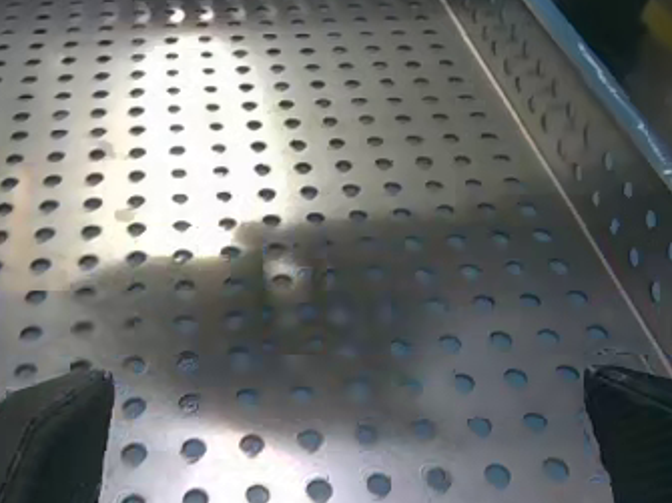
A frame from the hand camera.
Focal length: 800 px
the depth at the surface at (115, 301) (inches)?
9 inches, roughly.

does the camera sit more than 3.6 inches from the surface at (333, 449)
Yep

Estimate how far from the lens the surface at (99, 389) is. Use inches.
It's roughly 4 inches from the lens.

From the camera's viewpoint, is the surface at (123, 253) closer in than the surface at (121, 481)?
Nope

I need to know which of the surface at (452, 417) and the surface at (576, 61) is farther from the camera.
That's the surface at (576, 61).

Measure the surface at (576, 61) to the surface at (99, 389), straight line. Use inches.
Straight line: 10 inches.

